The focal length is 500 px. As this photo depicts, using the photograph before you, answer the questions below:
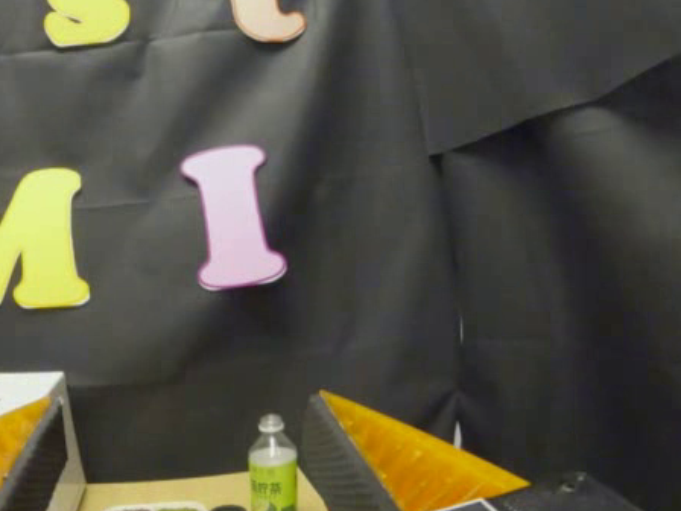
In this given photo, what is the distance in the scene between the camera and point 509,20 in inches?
28.93

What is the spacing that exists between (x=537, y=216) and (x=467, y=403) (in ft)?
1.527

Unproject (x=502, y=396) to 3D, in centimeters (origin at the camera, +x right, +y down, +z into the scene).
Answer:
(33.9, 30.7, 89.1)

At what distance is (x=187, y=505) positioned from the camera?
0.663 m

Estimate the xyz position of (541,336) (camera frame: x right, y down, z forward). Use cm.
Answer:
(36.9, 16.3, 80.2)

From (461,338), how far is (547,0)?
737 mm

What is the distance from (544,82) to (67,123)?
902mm

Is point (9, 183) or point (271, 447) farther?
point (9, 183)

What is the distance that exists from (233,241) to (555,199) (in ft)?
1.954

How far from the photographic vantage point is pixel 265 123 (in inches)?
37.06

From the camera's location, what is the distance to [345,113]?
99.5 centimetres

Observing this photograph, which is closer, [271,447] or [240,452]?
[271,447]

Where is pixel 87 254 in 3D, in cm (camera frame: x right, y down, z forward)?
(-47.5, 0.4, 82.9)

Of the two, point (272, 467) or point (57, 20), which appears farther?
point (57, 20)

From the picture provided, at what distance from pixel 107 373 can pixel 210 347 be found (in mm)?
208

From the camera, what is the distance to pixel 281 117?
0.945 m

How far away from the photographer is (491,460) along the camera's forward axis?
0.898 m

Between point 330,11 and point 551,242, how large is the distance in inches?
28.73

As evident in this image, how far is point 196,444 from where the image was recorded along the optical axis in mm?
875

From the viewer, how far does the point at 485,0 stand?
77.0 centimetres

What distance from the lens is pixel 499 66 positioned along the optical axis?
79.1cm
